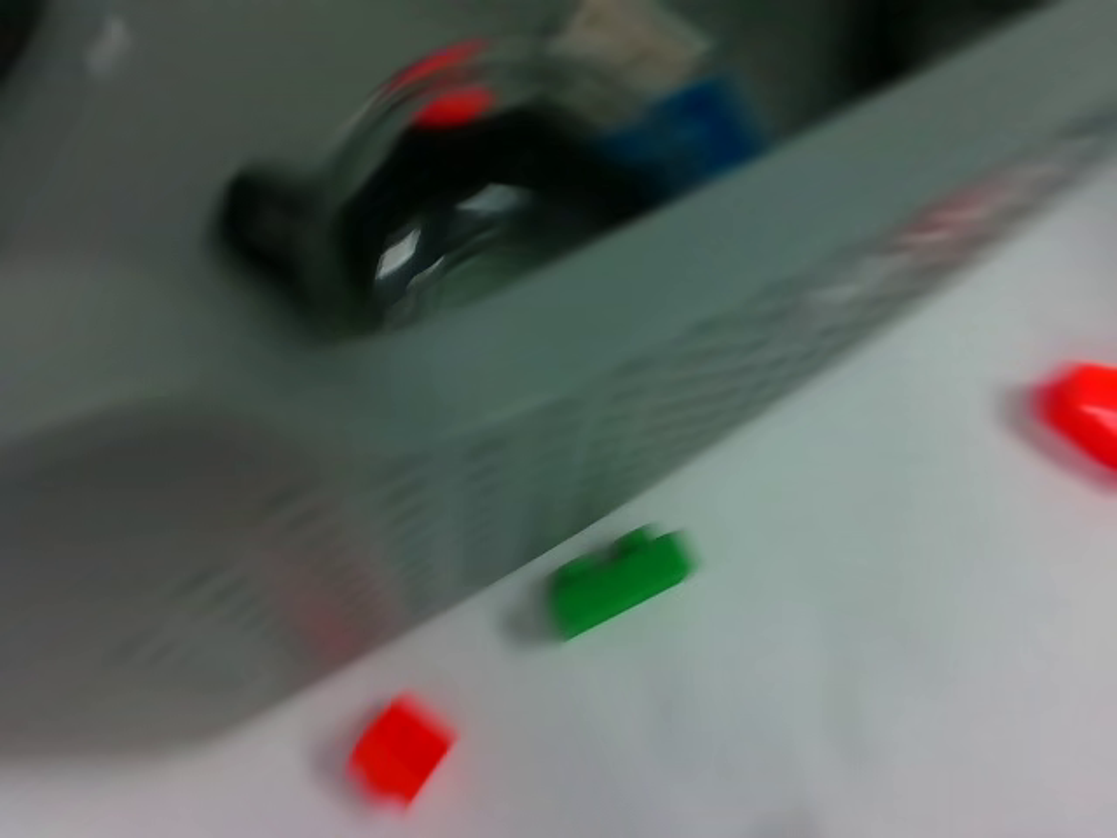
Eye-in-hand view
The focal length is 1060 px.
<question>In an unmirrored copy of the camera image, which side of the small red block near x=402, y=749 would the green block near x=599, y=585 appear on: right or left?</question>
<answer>right</answer>
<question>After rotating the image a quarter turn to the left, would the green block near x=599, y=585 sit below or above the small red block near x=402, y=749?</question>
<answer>above</answer>
